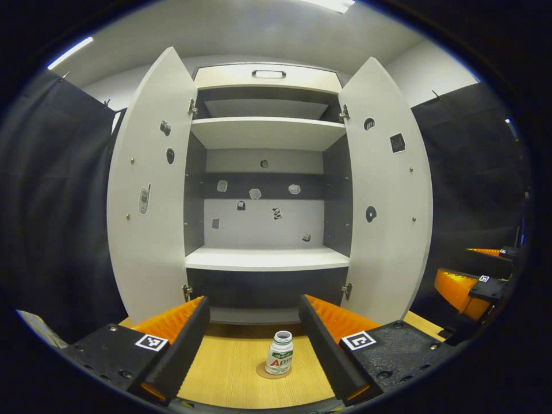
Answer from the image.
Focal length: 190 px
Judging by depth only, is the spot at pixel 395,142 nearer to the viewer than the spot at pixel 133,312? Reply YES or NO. NO
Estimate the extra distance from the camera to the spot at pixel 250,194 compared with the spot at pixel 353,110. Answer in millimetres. 314 mm
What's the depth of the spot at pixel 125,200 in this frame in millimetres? 199 mm
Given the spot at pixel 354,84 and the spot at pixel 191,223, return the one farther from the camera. The spot at pixel 191,223
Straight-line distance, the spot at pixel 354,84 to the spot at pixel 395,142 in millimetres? 250 mm
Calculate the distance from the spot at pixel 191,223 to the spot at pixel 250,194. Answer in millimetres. 281 mm
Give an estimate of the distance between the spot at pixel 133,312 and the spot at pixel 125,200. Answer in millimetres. 198 mm
